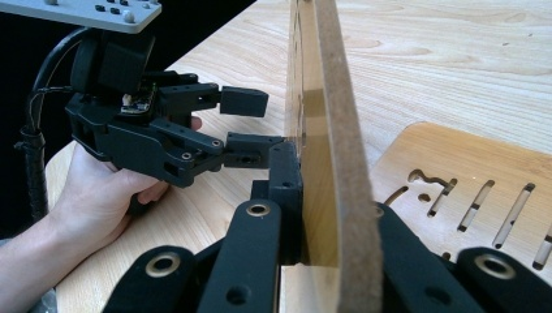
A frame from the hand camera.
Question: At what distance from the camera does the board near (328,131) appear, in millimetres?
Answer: Approximately 58 mm

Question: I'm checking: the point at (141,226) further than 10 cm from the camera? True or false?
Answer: True

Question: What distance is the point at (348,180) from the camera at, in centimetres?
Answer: Approximately 5.2 cm

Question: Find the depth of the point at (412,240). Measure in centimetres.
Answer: Approximately 6.6 cm

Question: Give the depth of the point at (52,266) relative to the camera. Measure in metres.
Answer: Approximately 0.219 m

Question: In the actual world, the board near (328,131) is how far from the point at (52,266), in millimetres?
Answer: Approximately 261 mm

